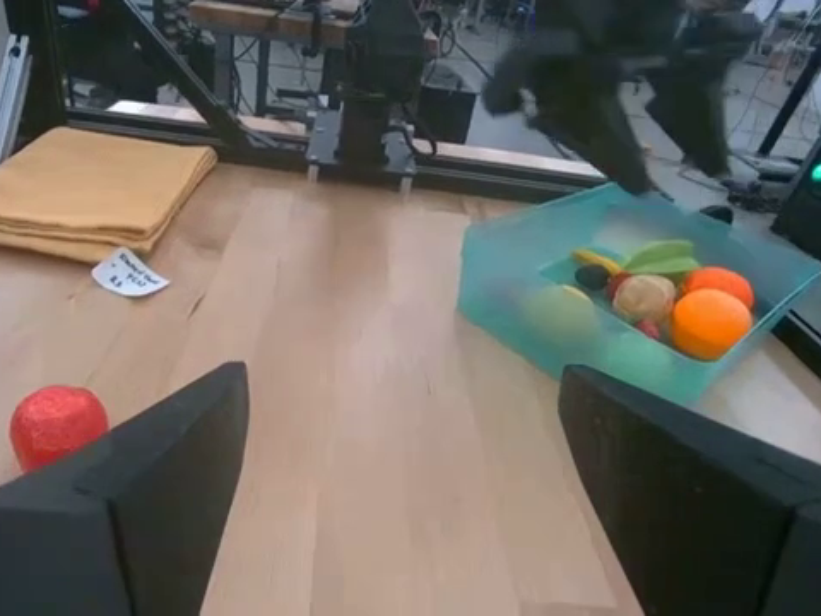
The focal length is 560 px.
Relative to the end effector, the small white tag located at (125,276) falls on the left.
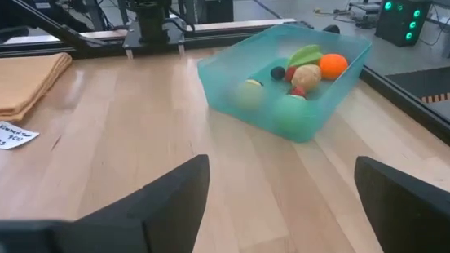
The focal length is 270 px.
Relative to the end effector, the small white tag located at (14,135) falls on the left.
